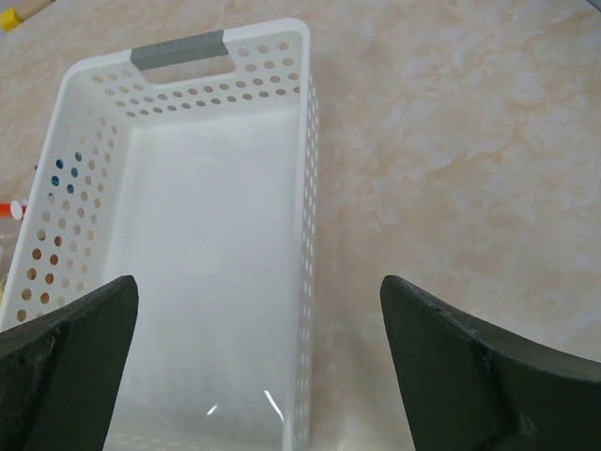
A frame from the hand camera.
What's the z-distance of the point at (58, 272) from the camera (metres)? 0.302
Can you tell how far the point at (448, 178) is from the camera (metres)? 0.306
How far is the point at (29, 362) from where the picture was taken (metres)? 0.075
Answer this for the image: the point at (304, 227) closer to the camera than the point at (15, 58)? Yes
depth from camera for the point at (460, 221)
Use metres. 0.293
